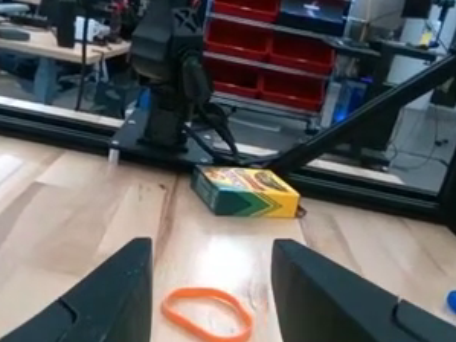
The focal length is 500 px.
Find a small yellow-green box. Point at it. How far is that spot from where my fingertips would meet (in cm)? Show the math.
Where the fingertips would meet: at (216, 265), depth ≈ 11.0 cm
Small yellow-green box: at (243, 191), depth ≈ 50.8 cm
Forward = object depth - fingertip depth = 50.8 - 11.0 = 39.8 cm
Right of the fingertips ≈ 6.5 cm
Down from the fingertips ≈ -0.6 cm
Total distance = sqrt(forward^2 + right^2 + down^2) = sqrt(39.8^2 + 6.5^2 + (-0.6)^2) = 40.3 cm
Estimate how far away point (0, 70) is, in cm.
251.7
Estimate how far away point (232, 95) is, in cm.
422.8
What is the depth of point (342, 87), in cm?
385.6
